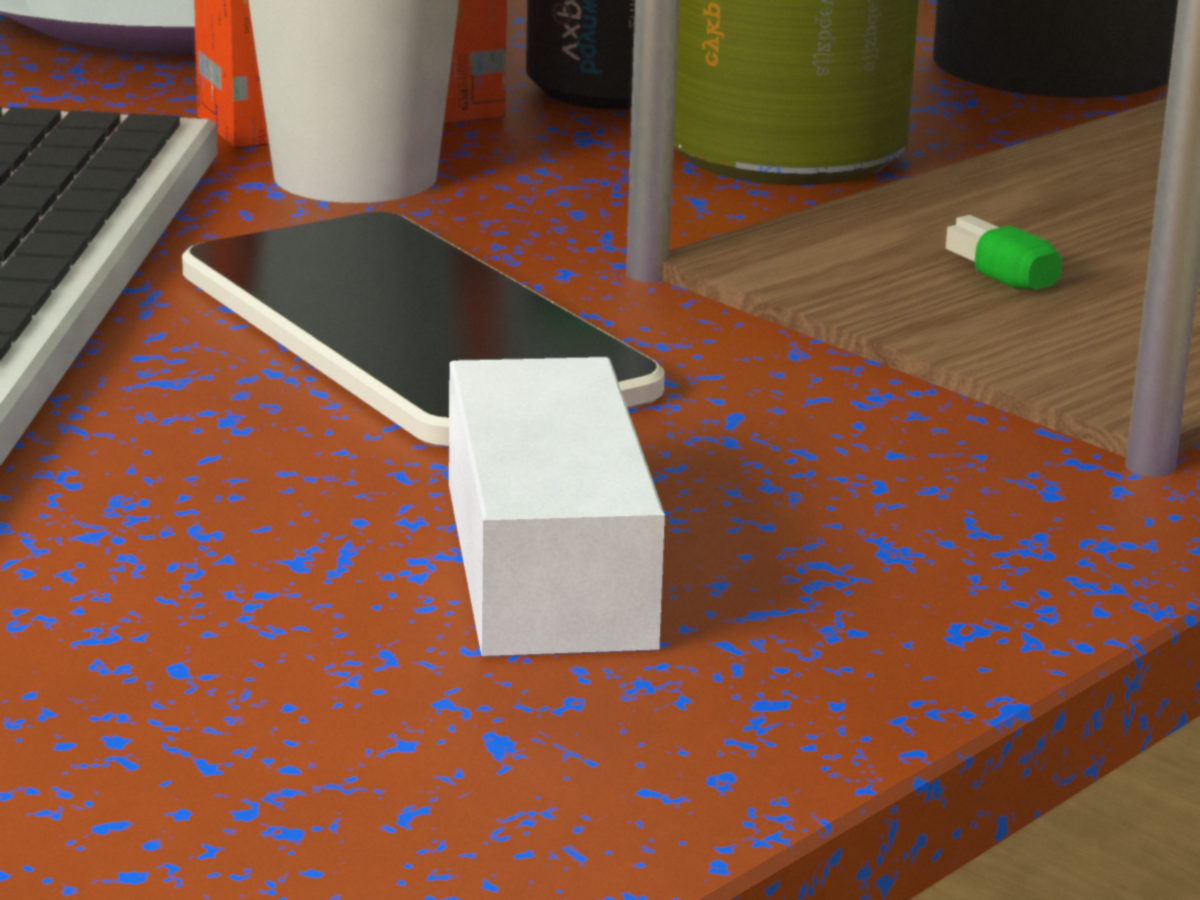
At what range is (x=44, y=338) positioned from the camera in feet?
2.311

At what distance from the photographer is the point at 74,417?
0.694 metres

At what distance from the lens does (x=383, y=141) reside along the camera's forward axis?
2.765 feet

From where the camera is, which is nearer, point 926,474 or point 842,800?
point 842,800

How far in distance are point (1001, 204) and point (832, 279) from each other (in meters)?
0.091

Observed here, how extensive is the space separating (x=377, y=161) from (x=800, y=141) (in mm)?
132

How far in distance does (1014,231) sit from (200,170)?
25.5 cm

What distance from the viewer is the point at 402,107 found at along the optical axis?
840 millimetres

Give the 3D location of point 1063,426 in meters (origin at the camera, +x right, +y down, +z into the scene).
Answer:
(0.117, -0.006, 0.701)

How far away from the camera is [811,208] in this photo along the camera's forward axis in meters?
0.841

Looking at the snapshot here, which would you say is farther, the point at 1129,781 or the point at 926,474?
the point at 1129,781

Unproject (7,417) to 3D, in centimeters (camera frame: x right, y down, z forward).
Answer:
(-14.2, -0.8, 66.5)

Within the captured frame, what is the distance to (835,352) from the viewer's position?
0.748m

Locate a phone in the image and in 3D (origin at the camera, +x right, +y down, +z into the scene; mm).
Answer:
[398,312], at (-54, -37, 744)

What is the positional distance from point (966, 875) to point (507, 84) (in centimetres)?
110.1

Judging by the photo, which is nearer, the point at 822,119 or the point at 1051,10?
the point at 822,119

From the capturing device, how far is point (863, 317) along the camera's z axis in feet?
2.487

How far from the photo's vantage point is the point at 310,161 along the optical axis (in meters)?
0.847
